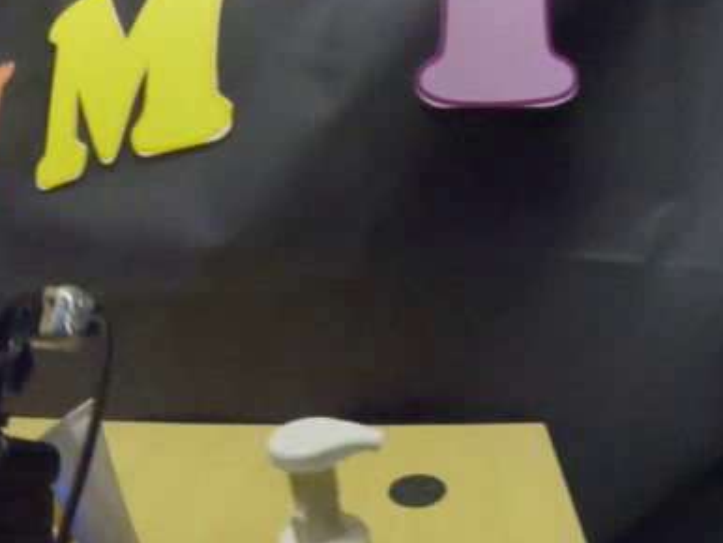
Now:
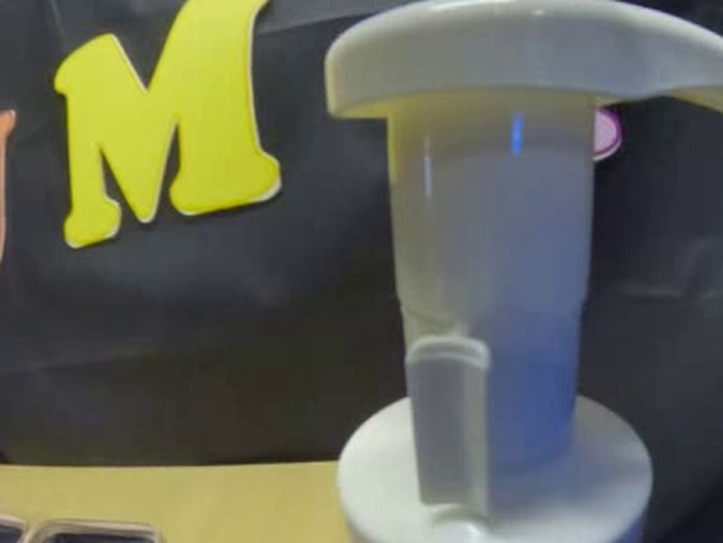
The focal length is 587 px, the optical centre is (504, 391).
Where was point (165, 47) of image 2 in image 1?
[147, 0]
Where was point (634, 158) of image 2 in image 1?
[594, 114]
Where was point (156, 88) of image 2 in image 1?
[133, 38]
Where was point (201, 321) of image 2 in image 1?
[143, 265]
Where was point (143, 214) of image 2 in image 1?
[105, 156]
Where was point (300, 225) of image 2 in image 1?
[246, 168]
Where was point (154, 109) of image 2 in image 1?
[128, 57]
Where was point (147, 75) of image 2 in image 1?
[127, 26]
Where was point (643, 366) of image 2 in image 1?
[599, 335]
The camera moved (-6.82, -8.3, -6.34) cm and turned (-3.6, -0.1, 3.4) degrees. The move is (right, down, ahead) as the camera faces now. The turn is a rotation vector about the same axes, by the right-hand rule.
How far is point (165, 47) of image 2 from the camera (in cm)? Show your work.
Match in image 1: (147, 0)
Lens distortion: too large to triangulate
Depth ≈ 48.5 cm
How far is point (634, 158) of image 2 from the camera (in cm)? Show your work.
Match in image 1: (594, 114)
Lens distortion: too large to triangulate
Depth ≈ 58.4 cm
